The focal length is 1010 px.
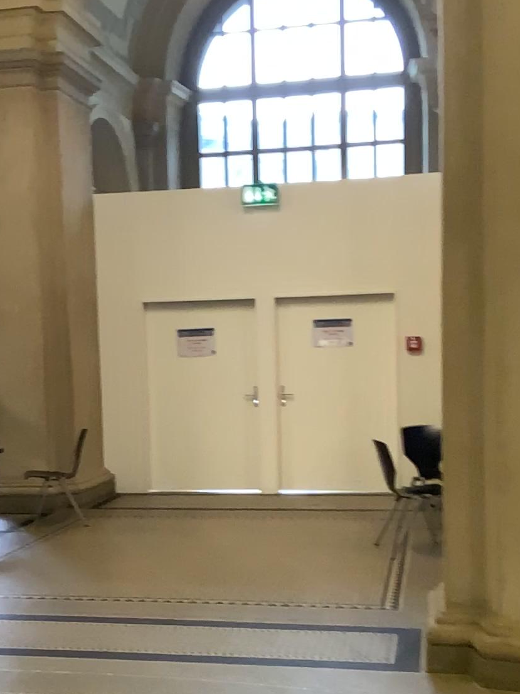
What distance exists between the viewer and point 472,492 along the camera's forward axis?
15.1ft

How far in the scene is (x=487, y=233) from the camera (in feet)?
14.7

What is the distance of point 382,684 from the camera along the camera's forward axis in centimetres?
432

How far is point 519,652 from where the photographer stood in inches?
167

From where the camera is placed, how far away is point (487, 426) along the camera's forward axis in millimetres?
4543

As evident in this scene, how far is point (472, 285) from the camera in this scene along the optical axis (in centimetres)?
455

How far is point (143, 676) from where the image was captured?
14.6 feet
